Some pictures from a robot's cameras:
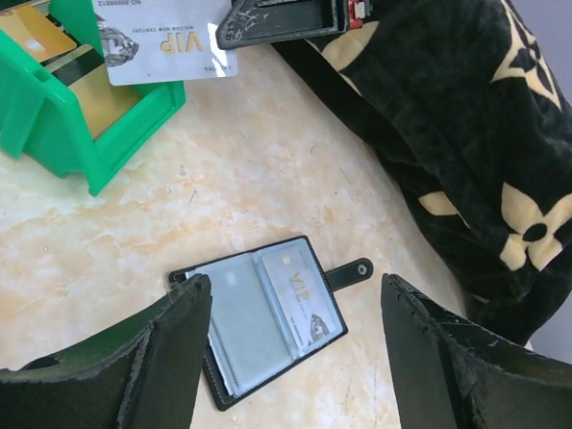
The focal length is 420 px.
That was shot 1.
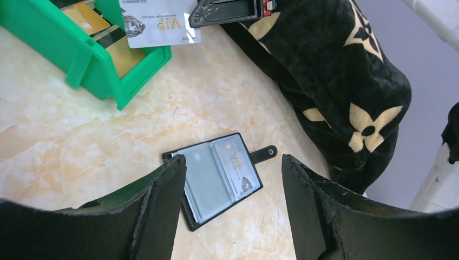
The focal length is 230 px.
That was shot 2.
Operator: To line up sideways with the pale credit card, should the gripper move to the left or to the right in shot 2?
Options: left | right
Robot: left
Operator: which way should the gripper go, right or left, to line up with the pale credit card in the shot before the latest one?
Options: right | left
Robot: left
